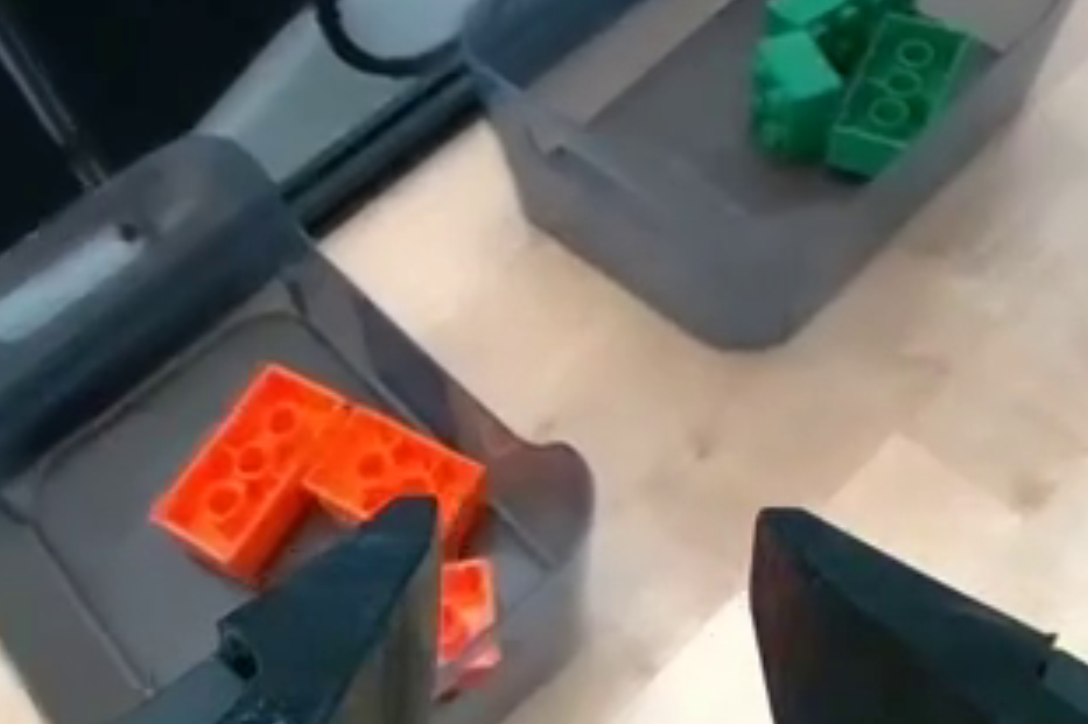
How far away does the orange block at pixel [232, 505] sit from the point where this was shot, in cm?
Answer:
About 35.0 cm
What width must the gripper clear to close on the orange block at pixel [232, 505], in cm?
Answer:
About 3.8 cm
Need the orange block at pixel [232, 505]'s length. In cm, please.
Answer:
About 6.4 cm
